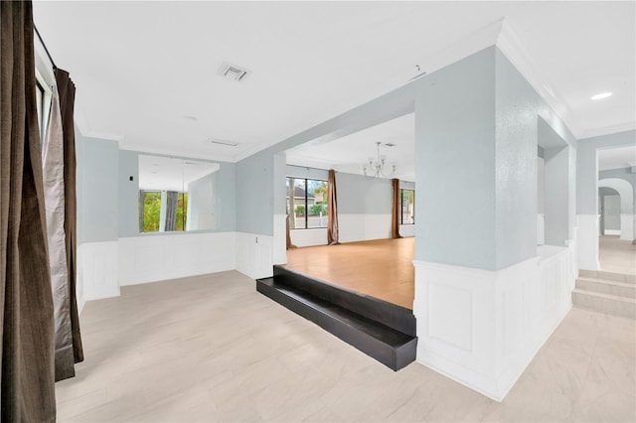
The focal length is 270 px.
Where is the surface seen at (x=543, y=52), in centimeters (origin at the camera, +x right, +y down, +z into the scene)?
(178, -126, 212)

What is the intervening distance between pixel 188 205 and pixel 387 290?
4.33m

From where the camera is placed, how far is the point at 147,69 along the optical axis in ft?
7.72

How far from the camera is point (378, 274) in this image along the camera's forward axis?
13.0ft

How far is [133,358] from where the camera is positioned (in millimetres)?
2406

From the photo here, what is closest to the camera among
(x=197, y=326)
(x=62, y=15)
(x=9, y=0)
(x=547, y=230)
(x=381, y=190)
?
(x=9, y=0)

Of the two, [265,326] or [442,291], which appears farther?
[265,326]

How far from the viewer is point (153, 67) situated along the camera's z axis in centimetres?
232

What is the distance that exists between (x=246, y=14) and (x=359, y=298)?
2703mm

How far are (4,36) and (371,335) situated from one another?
2922 mm

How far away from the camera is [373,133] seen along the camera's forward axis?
4.59m

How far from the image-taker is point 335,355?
2.43 metres

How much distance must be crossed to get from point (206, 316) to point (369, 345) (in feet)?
6.87

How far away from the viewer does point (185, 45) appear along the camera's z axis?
202 cm

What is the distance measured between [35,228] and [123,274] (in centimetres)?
405

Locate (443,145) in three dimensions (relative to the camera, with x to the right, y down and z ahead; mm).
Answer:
(1012, -532, 2158)

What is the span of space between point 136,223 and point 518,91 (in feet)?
19.1

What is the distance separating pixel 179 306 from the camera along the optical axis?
12.3 ft

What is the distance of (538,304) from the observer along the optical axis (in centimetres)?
255

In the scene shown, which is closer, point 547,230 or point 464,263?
point 464,263

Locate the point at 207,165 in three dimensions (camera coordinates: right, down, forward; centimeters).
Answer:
(-237, -99, 572)

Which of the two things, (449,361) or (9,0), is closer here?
(9,0)

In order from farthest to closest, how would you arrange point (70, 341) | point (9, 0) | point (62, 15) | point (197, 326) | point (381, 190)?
point (381, 190)
point (197, 326)
point (70, 341)
point (62, 15)
point (9, 0)
